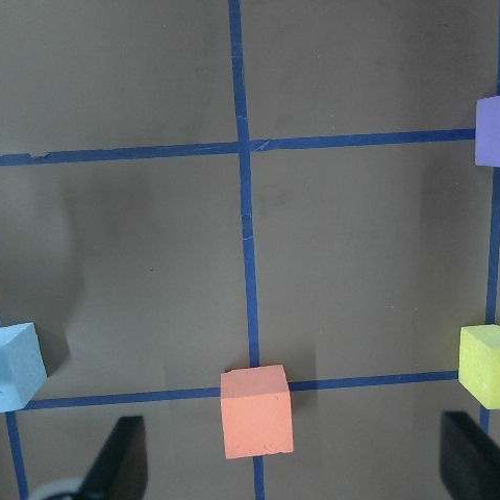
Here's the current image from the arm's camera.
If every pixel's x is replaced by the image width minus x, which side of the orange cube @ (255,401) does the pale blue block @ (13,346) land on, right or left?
right
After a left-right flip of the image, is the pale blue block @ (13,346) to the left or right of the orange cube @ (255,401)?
right
